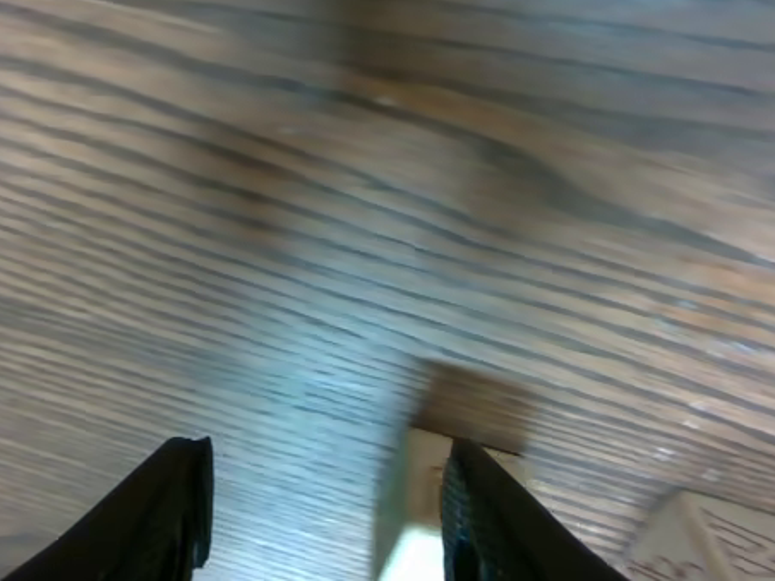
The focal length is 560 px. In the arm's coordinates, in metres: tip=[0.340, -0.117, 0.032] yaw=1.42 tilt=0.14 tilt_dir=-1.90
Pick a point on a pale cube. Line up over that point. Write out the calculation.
Pale cube: pixel (412, 521)
Where the gripper would land: (326, 349)
Offset right in the image ≈ 0.020 m
Offset up in the image ≈ -0.021 m
Image right, in the arm's axes = (cos(yaw), sin(yaw)) = (cos(1.42), sin(1.42)) = (0.150, 0.989)
Image up, in the arm's axes = (-sin(yaw), cos(yaw)) = (-0.989, 0.150)
Move = offset right · image right + offset up · image up = 0.020 · (0.150, 0.989) + (-0.021) · (-0.989, 0.150) = (0.024, 0.017) m
Goal = tip + move = (0.340, -0.117) + (0.024, 0.017) = (0.364, -0.100) m
Distance to move = √(0.024² + 0.017²) = 0.029 m
Lined up to begin with (within 0.02 m)? 0.029 ≥ 0.02, so no
